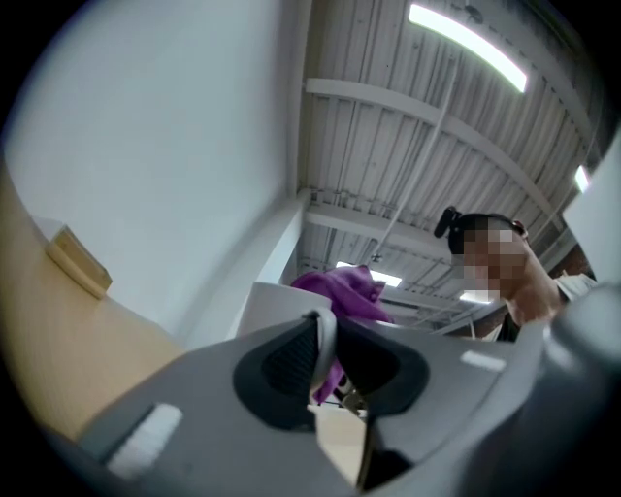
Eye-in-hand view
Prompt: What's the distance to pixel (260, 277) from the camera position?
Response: approximately 1.00m

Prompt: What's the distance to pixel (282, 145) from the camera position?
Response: approximately 1.19m

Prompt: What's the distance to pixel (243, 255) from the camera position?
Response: approximately 1.06m

